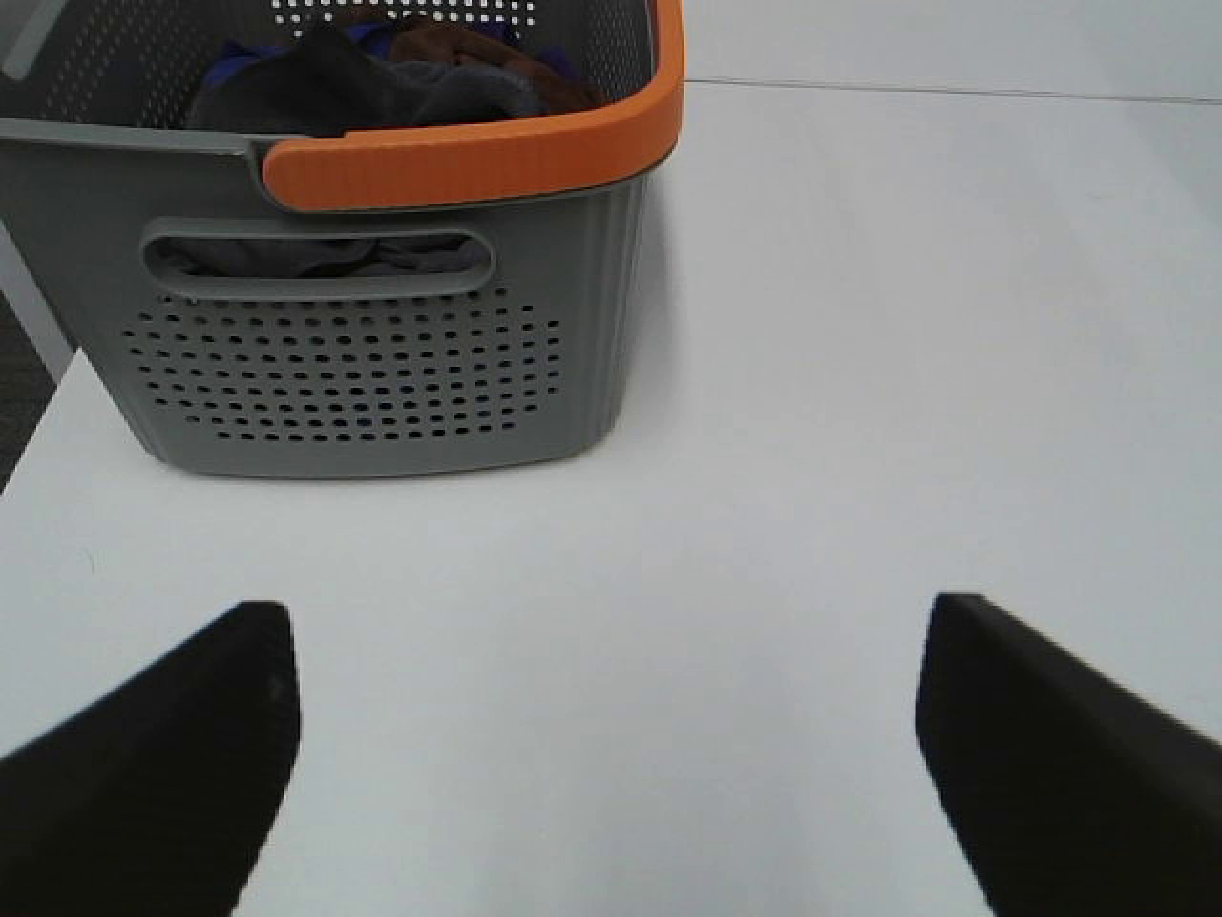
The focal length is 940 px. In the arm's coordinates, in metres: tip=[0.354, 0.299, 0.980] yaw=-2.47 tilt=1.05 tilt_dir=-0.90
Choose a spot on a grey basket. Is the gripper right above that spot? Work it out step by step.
Grey basket: pixel (485, 367)
Spot straight below the gripper: below the image
Offset right in the image ≈ -0.044 m
Offset up in the image ≈ 0.202 m
Image right, in the arm's axes = (cos(yaw), sin(yaw)) = (cos(-2.47), sin(-2.47)) = (-0.783, -0.622)
Image up, in the arm's axes = (-sin(yaw), cos(yaw)) = (0.622, -0.783)
Move = offset right * image right + offset up * image up = -0.044 * (-0.783, -0.622) + 0.202 * (0.622, -0.783) = (0.160, -0.131) m
New position = tip + move = (0.354, 0.299) + (0.160, -0.131) = (0.514, 0.168) m
Distance to move = sqrt(0.160^2 + (-0.131)^2) = 0.207 m
Lined up (within 0.02 m)? 0.207 >= 0.02, so no
